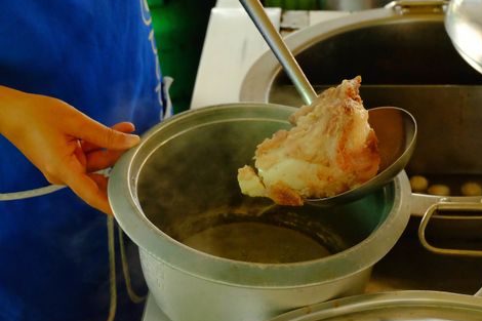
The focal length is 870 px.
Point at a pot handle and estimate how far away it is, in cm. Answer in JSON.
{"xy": [465, 208], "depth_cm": 96.2}
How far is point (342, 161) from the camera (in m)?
0.883
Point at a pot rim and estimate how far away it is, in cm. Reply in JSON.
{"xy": [246, 269], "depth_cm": 77.3}
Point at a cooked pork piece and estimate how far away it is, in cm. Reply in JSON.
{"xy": [316, 151], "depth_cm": 88.7}
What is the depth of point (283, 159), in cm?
88.9
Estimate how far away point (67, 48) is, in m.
1.054
